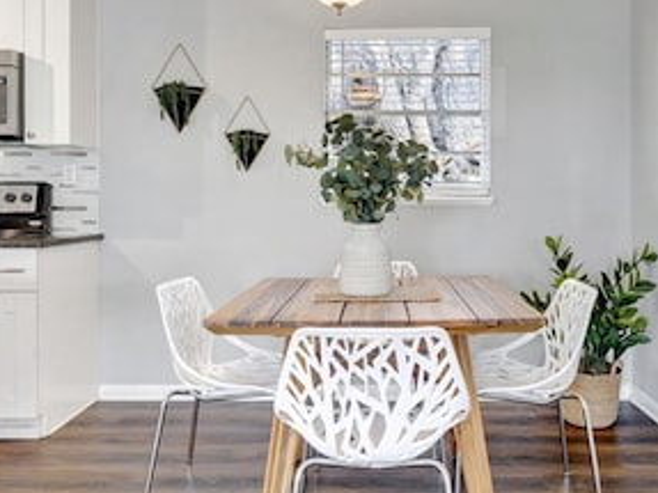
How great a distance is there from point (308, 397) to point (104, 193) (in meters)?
2.50

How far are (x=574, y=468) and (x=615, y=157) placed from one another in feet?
5.81

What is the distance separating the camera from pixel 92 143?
3.90m

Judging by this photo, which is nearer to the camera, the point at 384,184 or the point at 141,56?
the point at 384,184

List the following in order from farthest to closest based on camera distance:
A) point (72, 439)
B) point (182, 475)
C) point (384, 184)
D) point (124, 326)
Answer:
point (124, 326)
point (72, 439)
point (182, 475)
point (384, 184)

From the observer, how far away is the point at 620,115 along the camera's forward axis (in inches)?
150

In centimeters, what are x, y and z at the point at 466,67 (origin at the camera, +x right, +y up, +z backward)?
(75, 96, -384)

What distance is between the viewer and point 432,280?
9.72ft

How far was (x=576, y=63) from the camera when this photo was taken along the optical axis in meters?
3.81

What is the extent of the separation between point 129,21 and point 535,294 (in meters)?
2.57

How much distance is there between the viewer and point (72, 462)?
10.2 ft

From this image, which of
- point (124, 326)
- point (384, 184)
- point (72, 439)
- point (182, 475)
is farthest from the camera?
point (124, 326)

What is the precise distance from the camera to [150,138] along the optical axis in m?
3.96

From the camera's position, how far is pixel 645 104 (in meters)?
3.59

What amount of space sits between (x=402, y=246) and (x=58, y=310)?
5.69ft

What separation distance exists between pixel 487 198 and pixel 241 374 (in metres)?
1.82

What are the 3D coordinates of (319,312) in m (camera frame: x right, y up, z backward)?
(-0.02, -0.19, -2.11)

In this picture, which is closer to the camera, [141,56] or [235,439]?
[235,439]

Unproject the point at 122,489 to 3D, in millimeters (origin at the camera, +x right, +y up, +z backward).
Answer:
(-748, -887, -2799)

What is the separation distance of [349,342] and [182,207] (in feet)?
7.91

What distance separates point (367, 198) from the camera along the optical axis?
2374 mm

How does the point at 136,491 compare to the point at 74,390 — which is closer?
the point at 136,491

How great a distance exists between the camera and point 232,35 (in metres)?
3.90
